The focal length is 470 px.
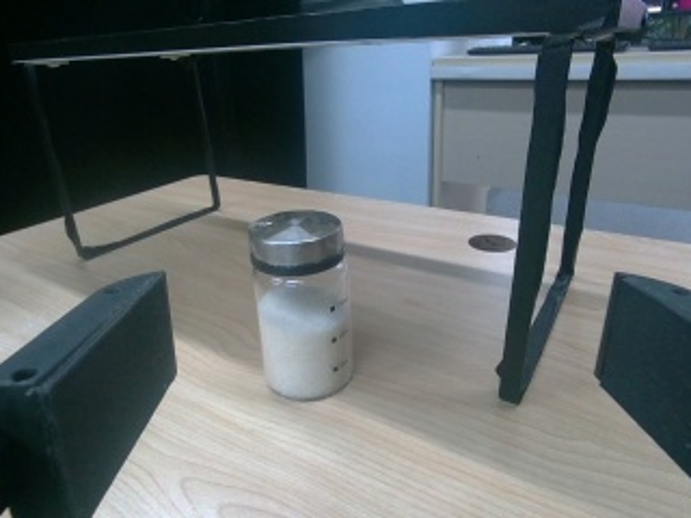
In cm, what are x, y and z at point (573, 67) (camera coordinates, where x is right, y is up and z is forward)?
(73.3, 61.6, 150.7)

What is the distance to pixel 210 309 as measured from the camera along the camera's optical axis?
468mm

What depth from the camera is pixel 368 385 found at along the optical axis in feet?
1.155

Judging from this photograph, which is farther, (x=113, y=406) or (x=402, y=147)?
(x=402, y=147)

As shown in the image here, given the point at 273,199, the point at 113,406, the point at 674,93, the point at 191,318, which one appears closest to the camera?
the point at 113,406

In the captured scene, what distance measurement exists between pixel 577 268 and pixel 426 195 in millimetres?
1439

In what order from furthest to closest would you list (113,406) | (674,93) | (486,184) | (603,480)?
(486,184), (674,93), (603,480), (113,406)

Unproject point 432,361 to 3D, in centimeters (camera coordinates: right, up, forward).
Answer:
(7.0, -8.2, 37.7)

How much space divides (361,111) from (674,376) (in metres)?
1.956

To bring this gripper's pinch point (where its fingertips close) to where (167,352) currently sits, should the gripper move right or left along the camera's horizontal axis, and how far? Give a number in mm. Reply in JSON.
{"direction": "left", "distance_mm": 42}

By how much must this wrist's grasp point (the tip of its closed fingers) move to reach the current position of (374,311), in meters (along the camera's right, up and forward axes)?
(0.020, -0.044, 0.339)

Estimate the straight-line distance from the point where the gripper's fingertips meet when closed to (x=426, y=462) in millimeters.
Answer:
211

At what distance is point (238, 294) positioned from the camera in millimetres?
499

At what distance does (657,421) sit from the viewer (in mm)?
85

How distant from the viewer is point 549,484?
26.6cm

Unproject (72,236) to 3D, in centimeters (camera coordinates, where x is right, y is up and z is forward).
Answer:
(-36.4, 3.0, 62.1)

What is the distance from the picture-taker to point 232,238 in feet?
2.141

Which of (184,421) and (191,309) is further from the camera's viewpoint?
(191,309)

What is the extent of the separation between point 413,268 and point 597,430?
0.879 ft

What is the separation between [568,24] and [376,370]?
26.1cm

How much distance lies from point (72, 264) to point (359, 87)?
153.8 centimetres

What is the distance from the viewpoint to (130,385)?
77 millimetres

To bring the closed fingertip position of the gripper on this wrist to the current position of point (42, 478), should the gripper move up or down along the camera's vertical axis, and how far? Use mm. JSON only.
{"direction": "down", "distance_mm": 21}

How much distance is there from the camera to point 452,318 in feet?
1.428

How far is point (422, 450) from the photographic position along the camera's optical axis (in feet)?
0.962

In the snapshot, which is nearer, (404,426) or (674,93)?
(404,426)

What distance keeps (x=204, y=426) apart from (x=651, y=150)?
1650 millimetres
